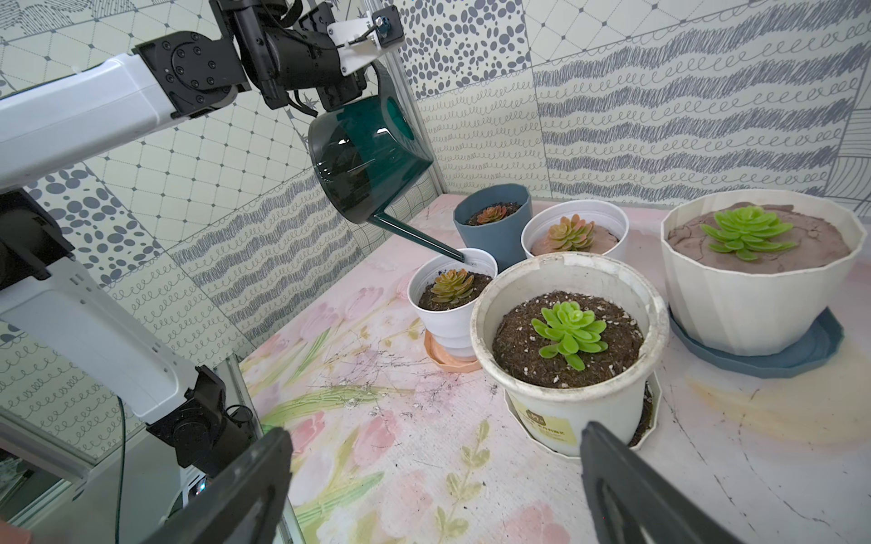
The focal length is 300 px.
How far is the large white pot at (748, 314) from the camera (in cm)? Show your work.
Real size ≈ 16.3 cm
Opposite edges: (763, 189), (763, 355)
Size in pixels = 355 − 189 = 166 px
Depth = focal length × real size / size in pixels = 300 × 16.3 / 166 = 29.5 cm
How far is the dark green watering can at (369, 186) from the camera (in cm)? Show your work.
Real size ≈ 16.1 cm
Opposite edges: (334, 205), (430, 155)
Size in pixels = √((430 − 334)² + (205 − 155)²) = 108 px
Depth = focal length × real size / size in pixels = 300 × 16.1 / 108 = 44.7 cm
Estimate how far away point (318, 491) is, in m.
0.395
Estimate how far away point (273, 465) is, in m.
0.087
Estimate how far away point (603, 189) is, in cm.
64.8
